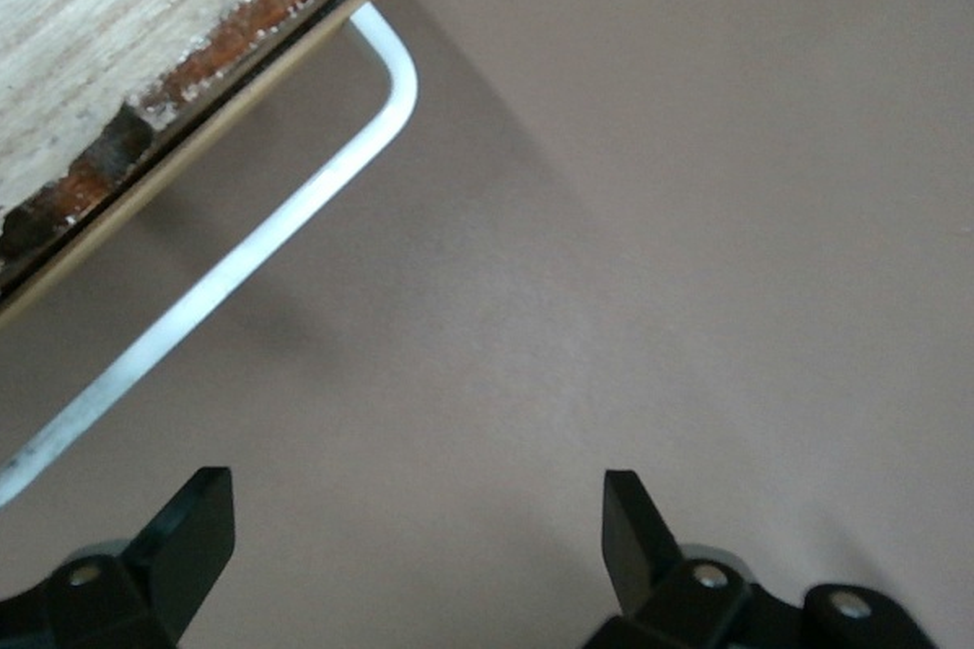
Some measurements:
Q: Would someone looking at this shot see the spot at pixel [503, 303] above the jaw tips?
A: Yes.
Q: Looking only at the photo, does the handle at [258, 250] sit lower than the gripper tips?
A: No.
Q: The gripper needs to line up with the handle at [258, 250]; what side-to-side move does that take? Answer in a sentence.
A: Relative to the jaws, the side-to-side position of the handle at [258, 250] is 0.041 m left.
